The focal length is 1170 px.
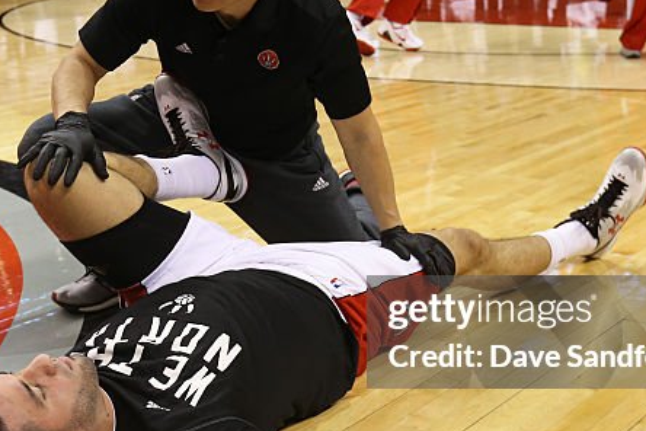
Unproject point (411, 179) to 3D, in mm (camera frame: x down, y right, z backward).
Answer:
(-134, 323, -4395)

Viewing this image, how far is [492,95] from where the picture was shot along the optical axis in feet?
20.1

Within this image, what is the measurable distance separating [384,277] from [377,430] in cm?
37

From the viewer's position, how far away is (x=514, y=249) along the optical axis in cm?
317

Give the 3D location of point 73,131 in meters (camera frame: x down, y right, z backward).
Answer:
(-0.19, -0.56, -2.59)

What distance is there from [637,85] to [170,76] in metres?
3.69

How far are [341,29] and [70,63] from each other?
0.70 metres

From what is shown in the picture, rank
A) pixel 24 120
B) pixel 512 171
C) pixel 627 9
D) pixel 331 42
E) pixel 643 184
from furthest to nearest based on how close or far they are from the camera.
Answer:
pixel 627 9 → pixel 24 120 → pixel 512 171 → pixel 643 184 → pixel 331 42

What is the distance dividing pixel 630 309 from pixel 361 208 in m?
0.83

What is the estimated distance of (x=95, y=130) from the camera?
10.6 feet

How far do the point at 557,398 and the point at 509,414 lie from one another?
0.14m

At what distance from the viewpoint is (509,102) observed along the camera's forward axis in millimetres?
5901

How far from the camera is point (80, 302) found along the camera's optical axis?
3.14 m

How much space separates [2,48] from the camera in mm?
8187

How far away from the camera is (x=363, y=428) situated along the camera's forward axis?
2.52 metres

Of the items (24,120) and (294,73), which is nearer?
(294,73)

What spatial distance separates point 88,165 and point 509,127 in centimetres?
306

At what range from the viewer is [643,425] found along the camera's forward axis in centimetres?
253

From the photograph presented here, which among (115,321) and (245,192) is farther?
(245,192)

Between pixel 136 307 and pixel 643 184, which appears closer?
pixel 136 307

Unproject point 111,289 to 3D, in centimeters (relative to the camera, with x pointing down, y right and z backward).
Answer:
(19, -54, -298)

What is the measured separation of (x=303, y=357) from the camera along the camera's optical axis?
2373mm

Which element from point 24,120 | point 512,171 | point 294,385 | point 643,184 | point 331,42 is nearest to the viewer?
point 294,385
